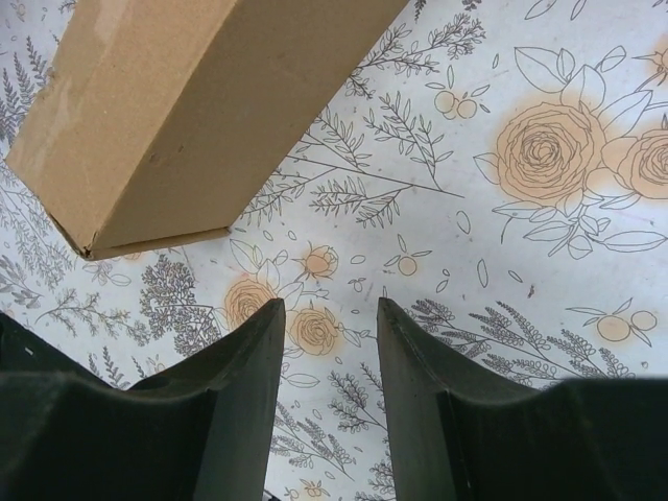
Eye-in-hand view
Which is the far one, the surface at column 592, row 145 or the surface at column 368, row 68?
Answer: The surface at column 368, row 68.
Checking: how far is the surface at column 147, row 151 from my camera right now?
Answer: 13.8cm.
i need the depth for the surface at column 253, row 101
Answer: 15.9cm.
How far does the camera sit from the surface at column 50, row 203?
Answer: 15.7cm.
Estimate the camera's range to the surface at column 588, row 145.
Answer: 16.2cm.
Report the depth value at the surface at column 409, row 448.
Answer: 8.6cm.
